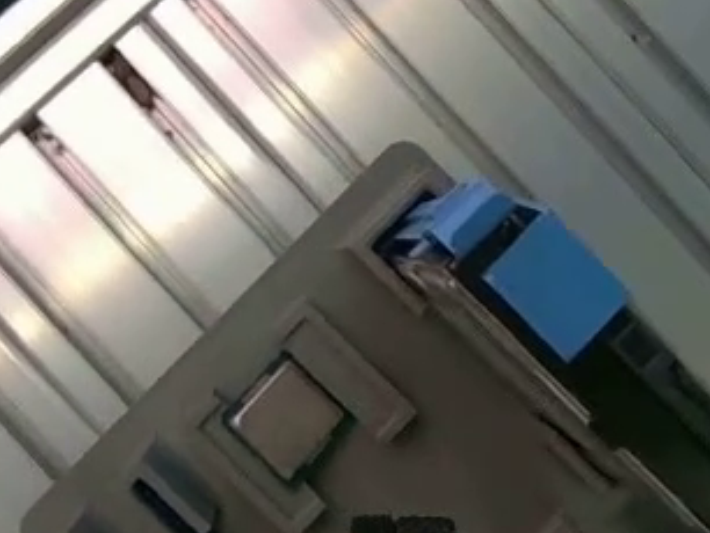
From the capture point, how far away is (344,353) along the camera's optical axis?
0.337 meters

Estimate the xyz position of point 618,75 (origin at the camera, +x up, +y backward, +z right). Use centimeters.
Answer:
(7.6, -36.1, 10.4)

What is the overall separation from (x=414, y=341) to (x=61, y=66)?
0.171 m

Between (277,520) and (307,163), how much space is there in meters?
0.132

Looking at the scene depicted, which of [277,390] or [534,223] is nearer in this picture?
[534,223]

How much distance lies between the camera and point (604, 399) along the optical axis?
0.202 meters

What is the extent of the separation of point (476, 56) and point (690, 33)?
0.281 feet

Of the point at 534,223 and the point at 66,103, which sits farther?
the point at 66,103

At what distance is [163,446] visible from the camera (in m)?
0.342

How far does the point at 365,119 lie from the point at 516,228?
6.44 inches

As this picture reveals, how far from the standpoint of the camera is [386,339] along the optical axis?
34.6 cm

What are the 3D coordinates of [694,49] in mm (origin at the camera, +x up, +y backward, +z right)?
(86, -359, 134)

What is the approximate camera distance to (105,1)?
13.80 inches

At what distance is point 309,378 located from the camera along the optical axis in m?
0.342

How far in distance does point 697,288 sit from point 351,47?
164 millimetres

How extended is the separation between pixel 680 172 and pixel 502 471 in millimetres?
135

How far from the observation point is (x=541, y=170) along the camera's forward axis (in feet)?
1.174

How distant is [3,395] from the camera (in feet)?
1.155

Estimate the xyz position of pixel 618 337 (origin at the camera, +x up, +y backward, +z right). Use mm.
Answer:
(-15, -202, 57)

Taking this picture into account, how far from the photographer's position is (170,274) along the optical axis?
1.154 ft

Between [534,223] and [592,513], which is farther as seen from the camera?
[592,513]
